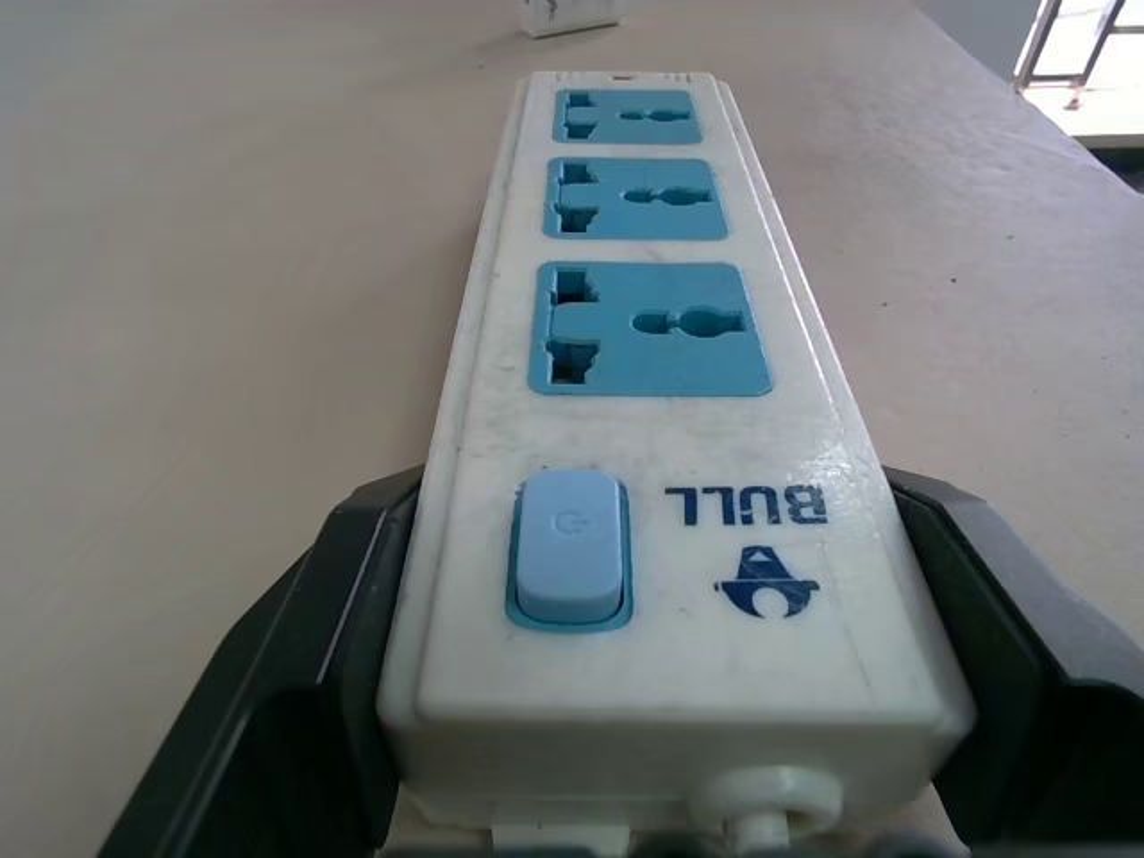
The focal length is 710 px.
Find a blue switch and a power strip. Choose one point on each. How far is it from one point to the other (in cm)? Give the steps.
Blue switch: pixel (569, 558), depth ~ 7.2 cm
Power strip: pixel (665, 624), depth ~ 7.0 cm
Gap in the image plane ~ 1.2 cm
Depth gap = 7.2 - 7.0 = 0.2 cm
Distance = sqrt(gap in the image plane**2 + depth gap**2) = sqrt(1.2**2 + 0.2**2) = 1.2 cm
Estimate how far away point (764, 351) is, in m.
0.10
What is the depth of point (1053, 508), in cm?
12.5
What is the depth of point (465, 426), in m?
0.09
